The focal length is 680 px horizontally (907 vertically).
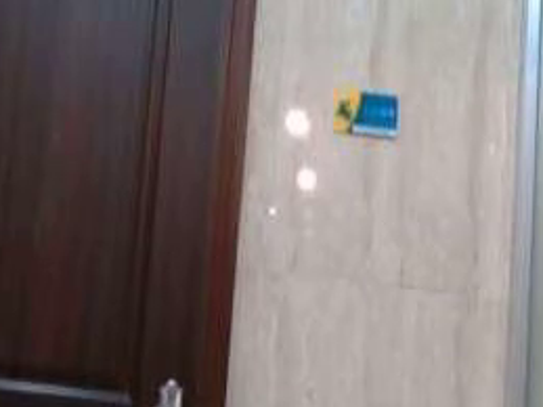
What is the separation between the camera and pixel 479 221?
3.998ft

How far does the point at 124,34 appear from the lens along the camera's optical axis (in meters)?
1.414

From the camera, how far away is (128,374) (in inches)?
51.22

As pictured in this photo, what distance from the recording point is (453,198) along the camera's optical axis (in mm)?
1228

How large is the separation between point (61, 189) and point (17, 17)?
0.922 feet

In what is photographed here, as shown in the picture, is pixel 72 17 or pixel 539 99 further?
pixel 72 17

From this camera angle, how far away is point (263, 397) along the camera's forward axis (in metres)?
1.190

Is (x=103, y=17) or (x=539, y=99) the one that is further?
(x=103, y=17)

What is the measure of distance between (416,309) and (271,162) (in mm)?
330

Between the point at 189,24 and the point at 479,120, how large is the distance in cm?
58.9

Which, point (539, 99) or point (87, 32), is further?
point (87, 32)

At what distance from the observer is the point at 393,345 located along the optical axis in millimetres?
1190

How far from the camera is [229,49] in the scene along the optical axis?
127.6 centimetres

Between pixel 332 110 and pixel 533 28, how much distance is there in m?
0.393

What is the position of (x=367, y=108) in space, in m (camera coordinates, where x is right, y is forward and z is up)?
(0.181, 1.266, 0.131)

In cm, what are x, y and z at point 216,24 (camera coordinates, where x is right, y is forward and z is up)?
(-10.5, 140.3, 26.6)

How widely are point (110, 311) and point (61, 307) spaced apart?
3.60 inches

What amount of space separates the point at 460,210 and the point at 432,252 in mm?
78

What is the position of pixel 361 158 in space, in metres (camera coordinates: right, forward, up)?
(0.167, 1.250, 0.061)

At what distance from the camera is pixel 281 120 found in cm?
127.1

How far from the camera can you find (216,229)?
4.026 ft
